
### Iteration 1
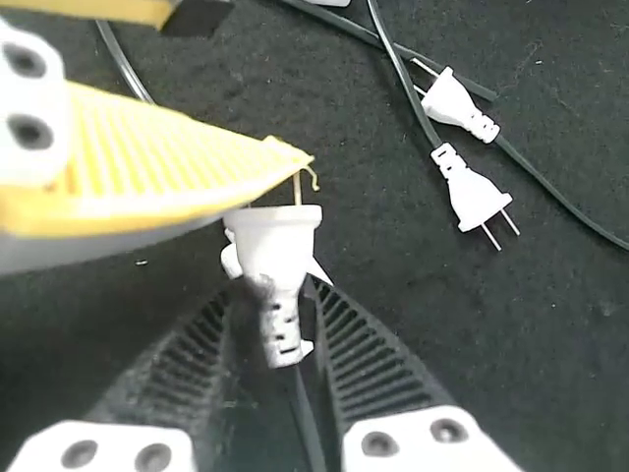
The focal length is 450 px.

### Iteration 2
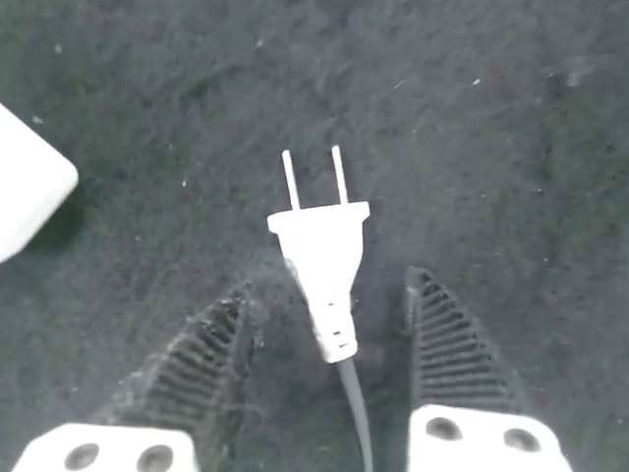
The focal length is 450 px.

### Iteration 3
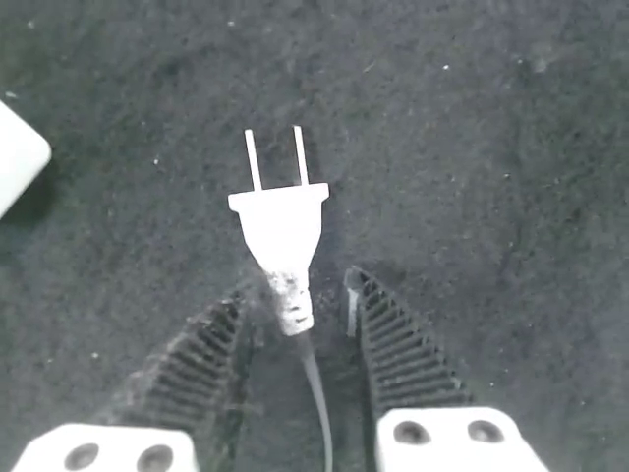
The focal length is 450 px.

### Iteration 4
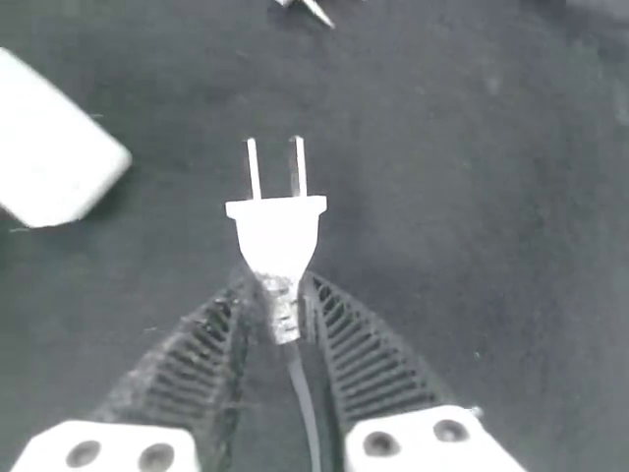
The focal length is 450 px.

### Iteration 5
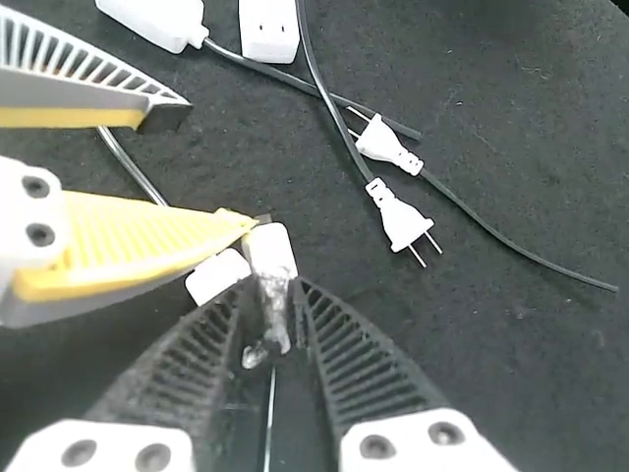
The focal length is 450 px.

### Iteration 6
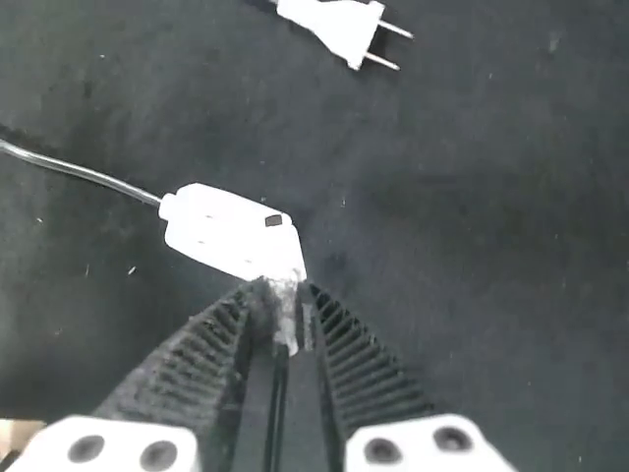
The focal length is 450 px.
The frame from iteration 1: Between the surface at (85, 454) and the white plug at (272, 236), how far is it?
Approximately 2 in

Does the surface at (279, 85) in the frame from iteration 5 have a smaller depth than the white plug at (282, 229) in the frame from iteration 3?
Nope

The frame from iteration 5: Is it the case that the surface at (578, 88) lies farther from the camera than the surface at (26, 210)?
Yep

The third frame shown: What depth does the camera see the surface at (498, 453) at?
Approximately 3 in

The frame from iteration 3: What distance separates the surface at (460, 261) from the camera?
Approximately 5 in

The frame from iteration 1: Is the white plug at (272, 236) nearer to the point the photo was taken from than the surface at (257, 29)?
Yep

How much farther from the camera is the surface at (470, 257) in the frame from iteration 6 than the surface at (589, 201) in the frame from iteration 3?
3 in

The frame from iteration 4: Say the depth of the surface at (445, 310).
Approximately 7 in

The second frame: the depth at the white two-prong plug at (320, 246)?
Approximately 4 in

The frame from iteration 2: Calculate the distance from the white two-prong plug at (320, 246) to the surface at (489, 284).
Approximately 2 in

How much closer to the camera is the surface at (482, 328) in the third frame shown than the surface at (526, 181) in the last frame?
2 in

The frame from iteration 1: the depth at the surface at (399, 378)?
Approximately 4 in

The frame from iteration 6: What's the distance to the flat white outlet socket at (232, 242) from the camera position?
Approximately 7 in

